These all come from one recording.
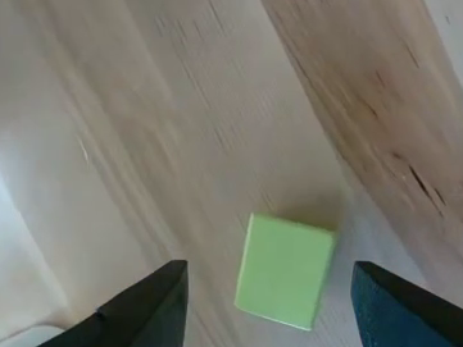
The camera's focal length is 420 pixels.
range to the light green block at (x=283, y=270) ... 14.1cm
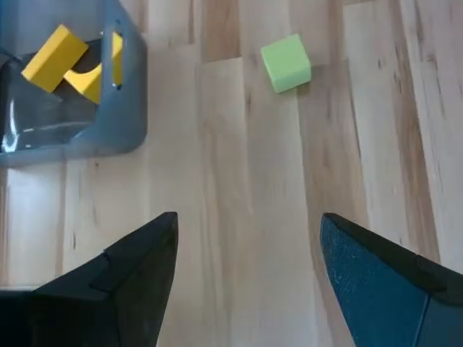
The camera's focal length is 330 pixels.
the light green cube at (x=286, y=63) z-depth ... 24.7cm
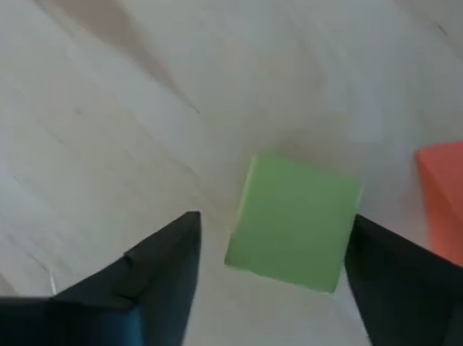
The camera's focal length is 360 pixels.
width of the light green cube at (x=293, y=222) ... 2.9cm
